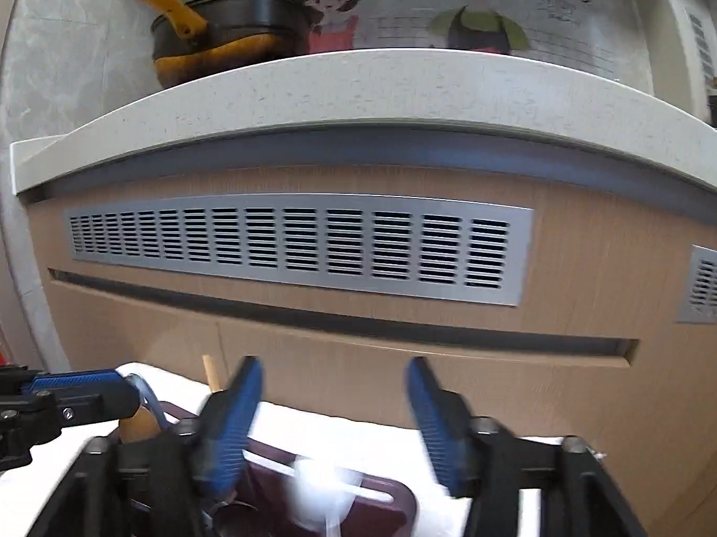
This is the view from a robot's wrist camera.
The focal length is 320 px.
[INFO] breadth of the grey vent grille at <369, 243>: 3.1 inches
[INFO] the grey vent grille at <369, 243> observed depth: 10.0 inches
